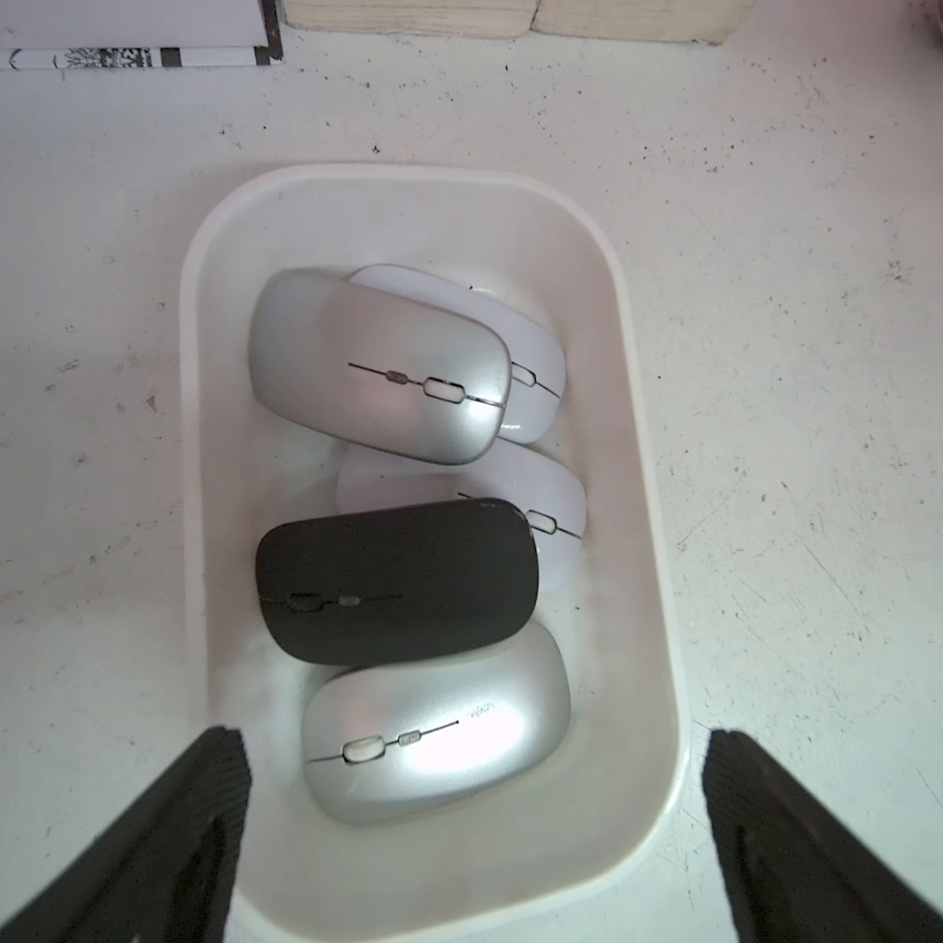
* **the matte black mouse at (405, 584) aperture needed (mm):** 56
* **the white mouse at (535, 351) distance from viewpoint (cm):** 24.2
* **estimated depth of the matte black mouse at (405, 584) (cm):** 20.0
